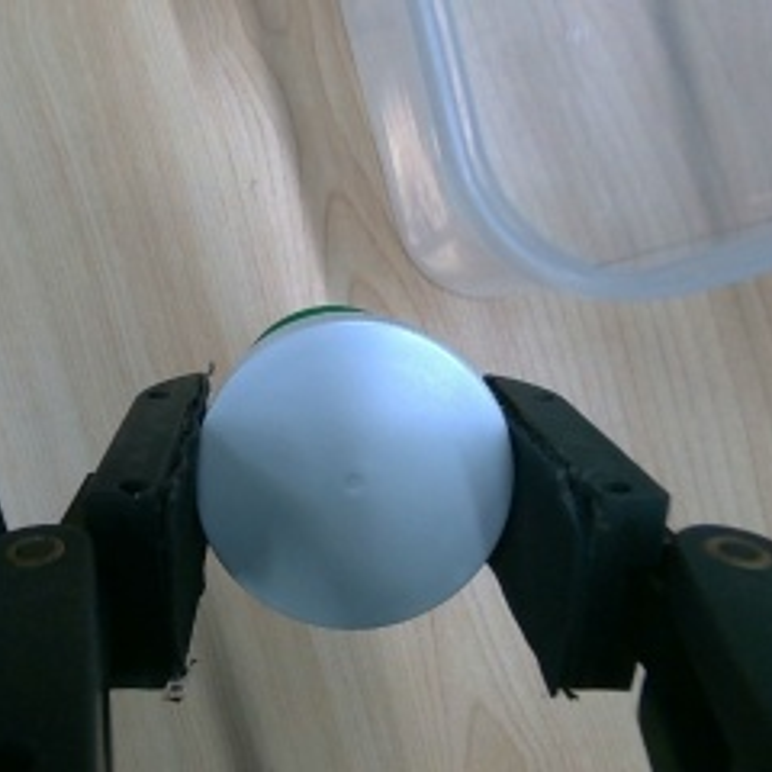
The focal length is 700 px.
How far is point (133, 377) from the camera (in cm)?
22.7
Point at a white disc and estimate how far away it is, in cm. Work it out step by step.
Location: (355, 477)
Opposite edges: (213, 404), (492, 543)
Apparent size = √((492 − 213)² + (543 − 404)²) = 312 px
Real size ≈ 3.8 cm
Distance from the camera = focal length × real size ÷ apparent size = 700 × 3.8 ÷ 312 = 8.5 cm
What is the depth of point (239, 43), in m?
0.219
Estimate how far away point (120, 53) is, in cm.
22.0
